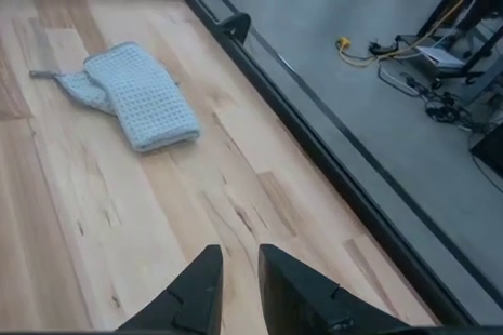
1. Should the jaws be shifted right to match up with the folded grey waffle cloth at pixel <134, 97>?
No.
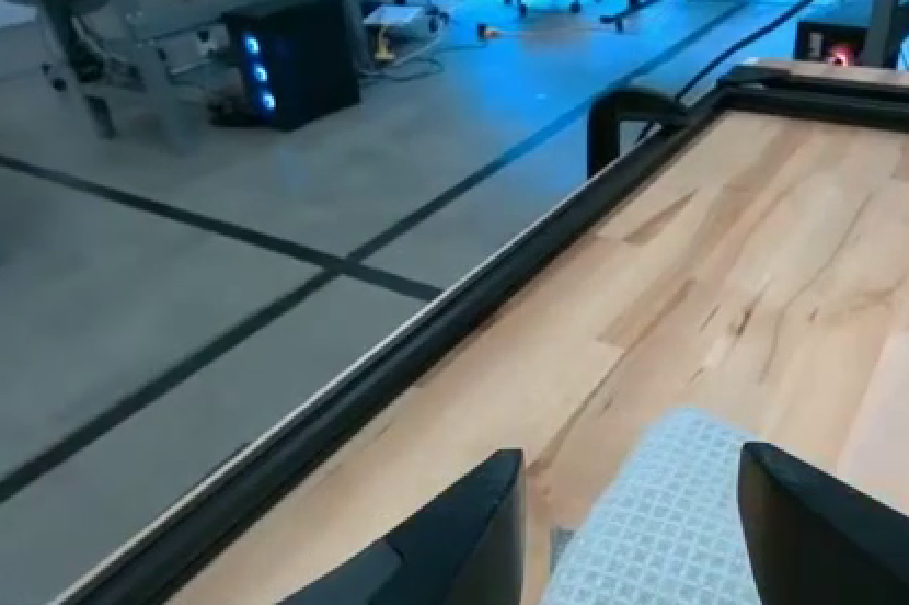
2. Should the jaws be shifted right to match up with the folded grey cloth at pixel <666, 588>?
Yes.
